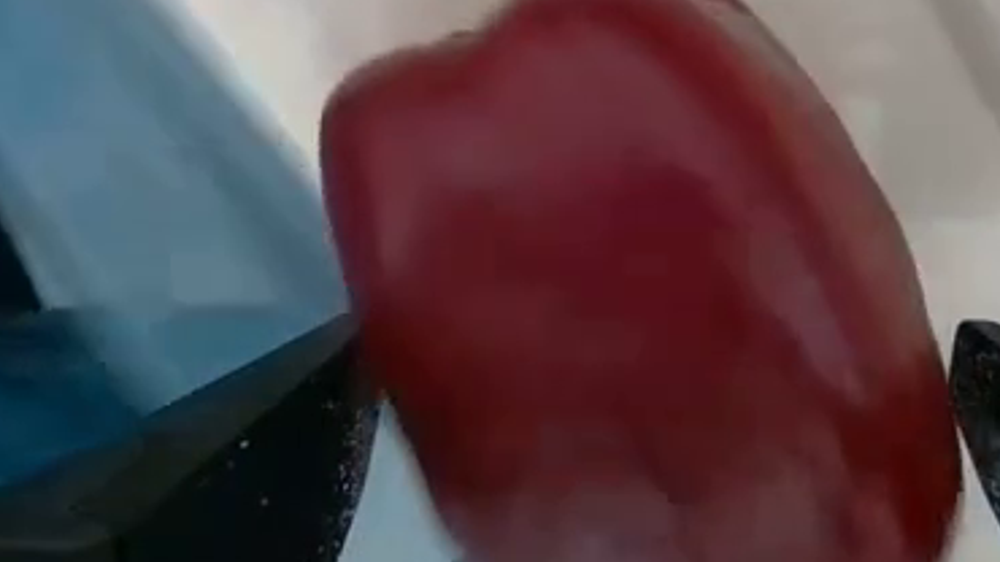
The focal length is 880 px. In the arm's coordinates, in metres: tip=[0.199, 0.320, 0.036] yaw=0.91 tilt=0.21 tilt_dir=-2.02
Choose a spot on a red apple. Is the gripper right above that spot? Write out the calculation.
Red apple: at (636, 417)
Spot straight below the gripper: (677, 353)
Error right in the image ≈ -0.002 m
Error up in the image ≈ 0.003 m
Image right, in the arm's axes = (cos(yaw), sin(yaw)) = (cos(0.91), sin(0.91)) = (0.614, 0.790)
Image up, in the arm's axes = (-sin(yaw), cos(yaw)) = (-0.790, 0.614)
Move = error right * image right + error up * image up = -0.002 * (0.614, 0.790) + 0.003 * (-0.790, 0.614) = (-0.004, 0.000) m
Target = tip + move = (0.199, 0.320) + (-0.004, 0.000) = (0.195, 0.320) m
Distance to move = sqrt((-0.004)^2 + 0.000^2) = 0.004 m
Lined up (within 0.02 m)? 0.004 < 0.02, so yes
